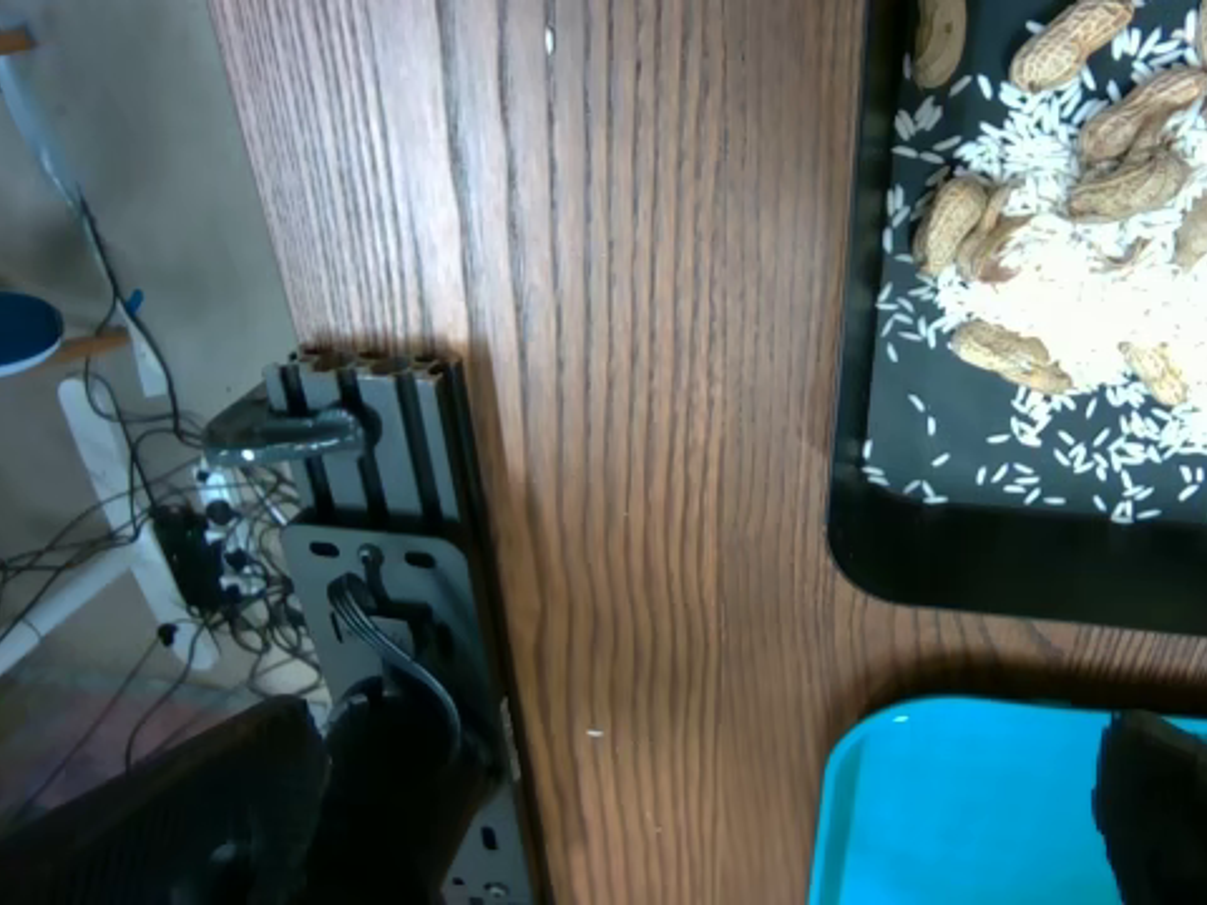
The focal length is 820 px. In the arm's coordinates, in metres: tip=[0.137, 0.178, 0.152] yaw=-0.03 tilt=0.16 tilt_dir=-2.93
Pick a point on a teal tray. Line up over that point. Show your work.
Teal tray: at (956, 820)
Going straight down, the gripper lands at: (799, 309)
Error right in the picture ≈ 0.074 m
Error up in the picture ≈ -0.205 m
Picture right, in the arm's axes = (cos(yaw), sin(yaw)) = (cos(-0.03), sin(-0.03)) = (1.000, -0.030)
Picture up, in the arm's axes = (-sin(yaw), cos(yaw)) = (0.030, 1.000)
Move = error right · picture right + error up · picture up = 0.074 · (1.000, -0.030) + (-0.205) · (0.030, 1.000) = (0.068, -0.207) m
Goal = tip + move = (0.137, 0.178) + (0.068, -0.207) = (0.205, -0.029) m
Distance to move = √(0.068² + (-0.207)²) = 0.218 m
Already lined up (within 0.02 m)? 0.218 ≥ 0.02, so no
